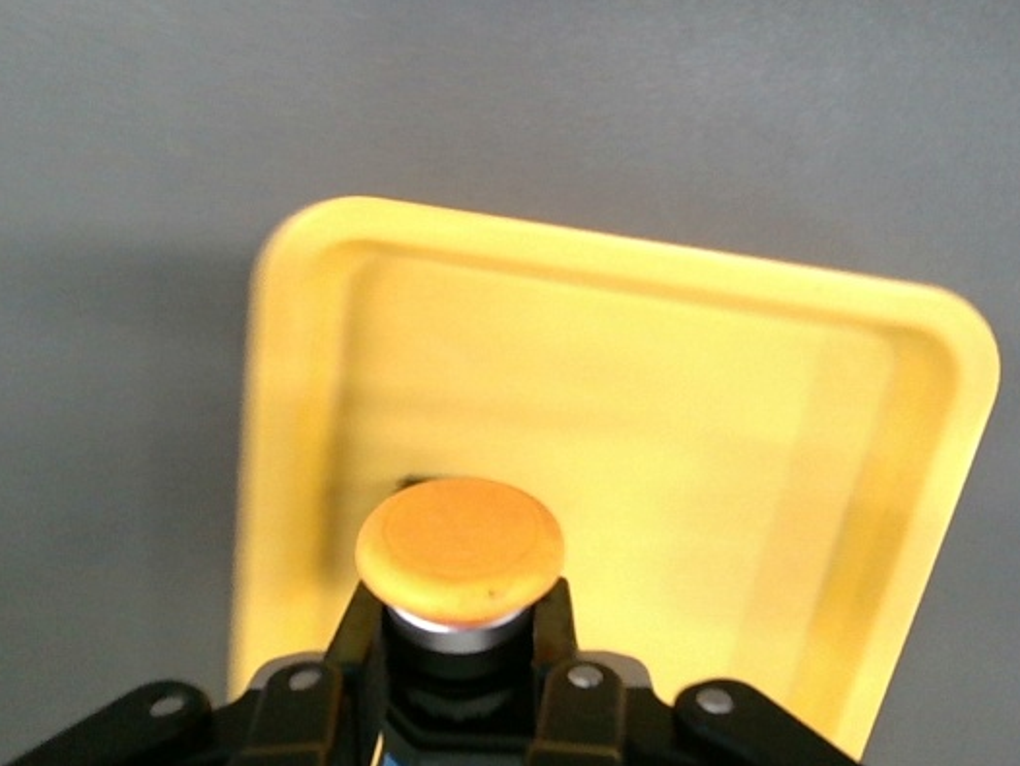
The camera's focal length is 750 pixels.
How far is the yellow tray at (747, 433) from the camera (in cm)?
28.0
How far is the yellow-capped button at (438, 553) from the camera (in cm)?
14.4
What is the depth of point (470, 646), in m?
0.14
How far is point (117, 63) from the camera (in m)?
0.27
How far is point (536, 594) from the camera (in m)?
0.14
